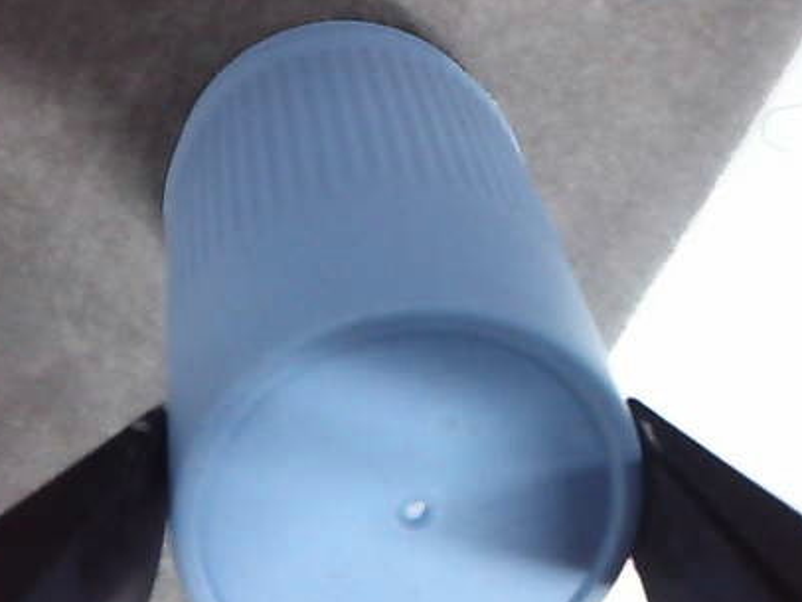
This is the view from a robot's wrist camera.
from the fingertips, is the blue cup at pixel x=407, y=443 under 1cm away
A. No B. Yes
A

